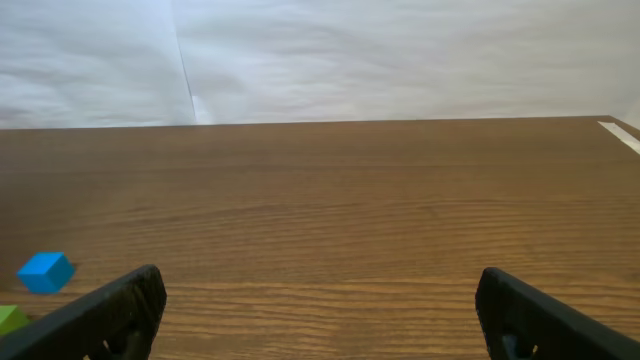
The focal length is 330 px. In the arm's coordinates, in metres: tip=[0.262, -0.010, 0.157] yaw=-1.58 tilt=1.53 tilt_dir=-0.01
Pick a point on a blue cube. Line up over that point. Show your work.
Blue cube: at (45, 274)
Where the gripper would land: below the image
Gap right in the image ≈ -0.255 m
Gap up in the image ≈ 0.138 m
Image right, in the arm's axes = (cos(yaw), sin(yaw)) = (cos(-1.58), sin(-1.58)) = (-0.009, -1.000)
Image up, in the arm's axes = (-sin(yaw), cos(yaw)) = (1.000, -0.009)
Move = gap right × image right + gap up × image up = -0.255 × (-0.009, -1.000) + 0.138 × (1.000, -0.009) = (0.140, 0.254) m
New position = tip + move = (0.262, -0.010) + (0.140, 0.254) = (0.402, 0.244) m
Distance to move = √(0.140² + 0.254²) = 0.290 m
Lined up to begin with (within 0.02 m)? 0.290 ≥ 0.02, so no
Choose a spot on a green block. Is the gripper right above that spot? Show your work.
Green block: at (16, 315)
Where the gripper would land: below the image
Gap right in the image ≈ -0.249 m
Gap up in the image ≈ 0.097 m
Image right, in the arm's axes = (cos(yaw), sin(yaw)) = (cos(-1.58), sin(-1.58)) = (-0.009, -1.000)
Image up, in the arm's axes = (-sin(yaw), cos(yaw)) = (1.000, -0.009)
Move = gap right × image right + gap up × image up = -0.249 × (-0.009, -1.000) + 0.097 × (1.000, -0.009) = (0.099, 0.248) m
New position = tip + move = (0.262, -0.010) + (0.099, 0.248) = (0.361, 0.238) m
Distance to move = √(0.099² + 0.248²) = 0.267 m
Lined up (within 0.02 m)? 0.267 ≥ 0.02, so no
